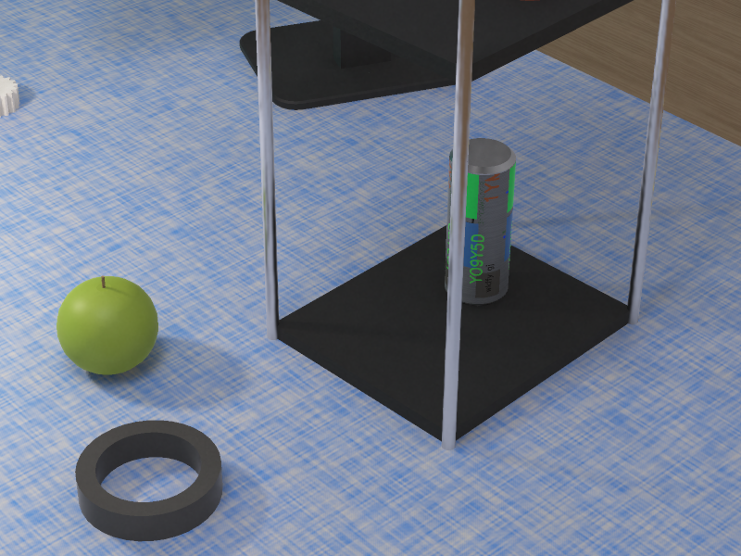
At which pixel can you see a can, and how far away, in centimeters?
[485,221], 135.7 centimeters

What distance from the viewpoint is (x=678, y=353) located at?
4.522 ft

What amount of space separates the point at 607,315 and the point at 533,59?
477 millimetres

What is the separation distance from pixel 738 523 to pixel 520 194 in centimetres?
45.9

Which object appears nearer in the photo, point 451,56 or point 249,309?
point 451,56

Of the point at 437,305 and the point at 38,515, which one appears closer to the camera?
the point at 38,515

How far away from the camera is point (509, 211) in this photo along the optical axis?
53.80 inches

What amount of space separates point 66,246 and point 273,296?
0.237 m

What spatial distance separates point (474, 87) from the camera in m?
1.746

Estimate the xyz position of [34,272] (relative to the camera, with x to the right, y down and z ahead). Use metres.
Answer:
(-0.289, -0.004, 1.467)

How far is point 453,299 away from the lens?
3.933 feet

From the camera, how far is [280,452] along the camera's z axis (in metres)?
1.275

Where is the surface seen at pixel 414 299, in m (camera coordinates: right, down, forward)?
(0.037, 0.018, 1.415)

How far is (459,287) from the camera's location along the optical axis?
119.4 centimetres

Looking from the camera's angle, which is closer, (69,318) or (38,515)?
(38,515)

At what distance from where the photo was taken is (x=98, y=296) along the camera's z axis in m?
1.314

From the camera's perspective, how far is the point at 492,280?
1.392 metres

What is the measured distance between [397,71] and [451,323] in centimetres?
59.4
